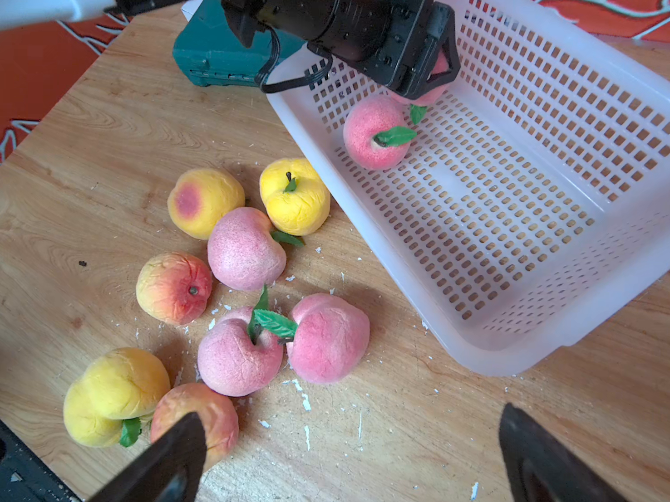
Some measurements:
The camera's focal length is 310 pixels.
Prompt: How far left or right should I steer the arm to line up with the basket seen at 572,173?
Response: 23.2 cm to the right

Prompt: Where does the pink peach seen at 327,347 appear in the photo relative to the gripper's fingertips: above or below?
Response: above

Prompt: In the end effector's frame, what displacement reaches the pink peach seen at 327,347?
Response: 2.2 cm to the left, 8.4 cm down, 12.5 cm forward

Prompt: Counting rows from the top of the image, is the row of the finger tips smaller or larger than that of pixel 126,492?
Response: smaller

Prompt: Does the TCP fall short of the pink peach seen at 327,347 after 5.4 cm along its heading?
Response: yes

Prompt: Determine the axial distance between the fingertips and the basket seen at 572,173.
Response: 26.8 cm

